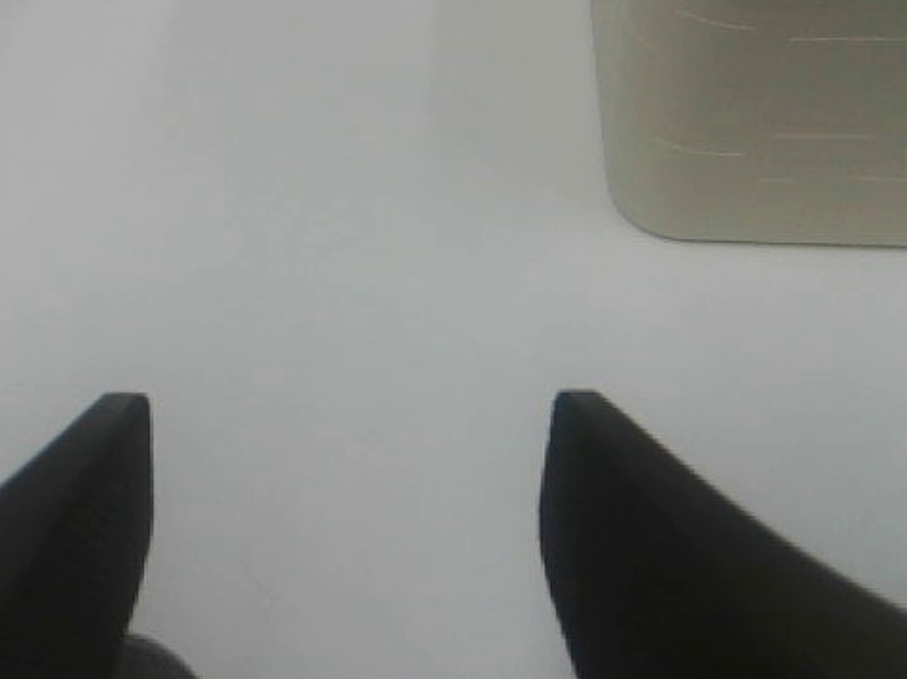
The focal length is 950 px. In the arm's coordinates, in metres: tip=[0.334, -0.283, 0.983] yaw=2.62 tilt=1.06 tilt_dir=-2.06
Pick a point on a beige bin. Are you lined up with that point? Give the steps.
Beige bin: at (773, 40)
Going straight down, the gripper lands: below the picture
Error right in the picture ≈ 0.146 m
Error up in the picture ≈ 0.200 m
Picture right, in the arm's axes = (cos(yaw), sin(yaw)) = (cos(2.62), sin(2.62)) = (-0.867, 0.498)
Picture up, in the arm's axes = (-sin(yaw), cos(yaw)) = (-0.498, -0.867)
Move = error right × picture right + error up × picture up = 0.146 × (-0.867, 0.498) + 0.200 × (-0.498, -0.867) = (-0.226, -0.101) m
New position = tip + move = (0.334, -0.283) + (-0.226, -0.101) = (0.108, -0.384) m
Length of the move = √((-0.226)² + (-0.101)²) = 0.248 m
Lined up (within 0.02 m)? 0.248 ≥ 0.02, so no
